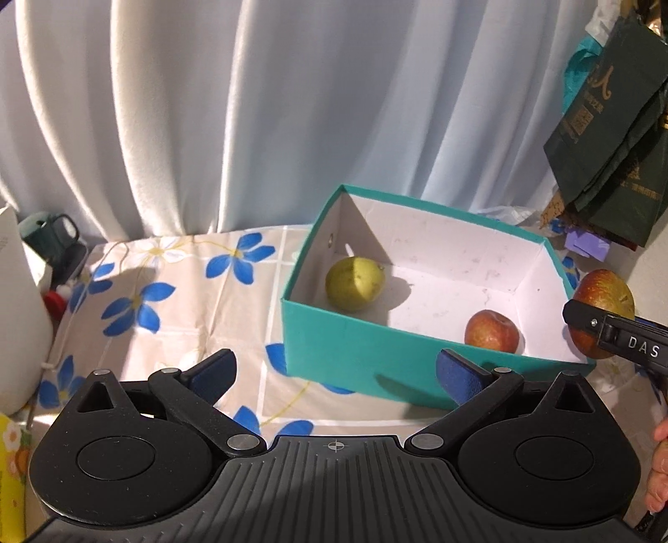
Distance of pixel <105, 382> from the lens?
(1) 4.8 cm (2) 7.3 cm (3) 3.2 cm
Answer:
(2)
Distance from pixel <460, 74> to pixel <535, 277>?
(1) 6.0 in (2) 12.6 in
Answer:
(2)
